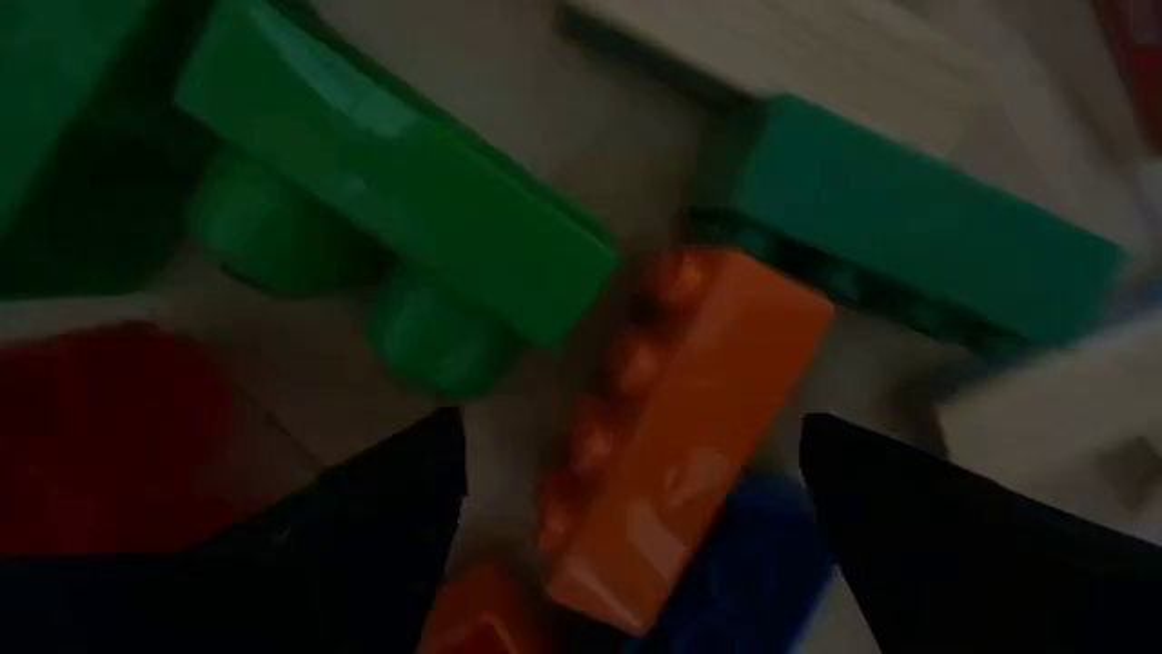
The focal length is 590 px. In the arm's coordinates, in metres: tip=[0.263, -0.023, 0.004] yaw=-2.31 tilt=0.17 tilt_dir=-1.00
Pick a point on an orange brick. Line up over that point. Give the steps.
Orange brick: pixel (681, 427)
Going straight down, the gripper lands at: (642, 431)
Error right in the picture: about 0.004 m
Error up in the picture: about 0.006 m
Picture right, in the arm's axes = (cos(yaw), sin(yaw)) = (cos(-2.31), sin(-2.31)) = (-0.674, -0.739)
Picture up, in the arm's axes = (-sin(yaw), cos(yaw)) = (0.739, -0.674)
Move = error right * picture right + error up * picture up = 0.004 * (-0.674, -0.739) + 0.006 * (0.739, -0.674) = (0.002, -0.007) m
Goal = tip + move = (0.263, -0.023) + (0.002, -0.007) = (0.265, -0.030) m
Length of the move = sqrt(0.002^2 + (-0.007)^2) = 0.007 m
Lined up before the move (within 0.02 m)? 0.007 < 0.02, so yes
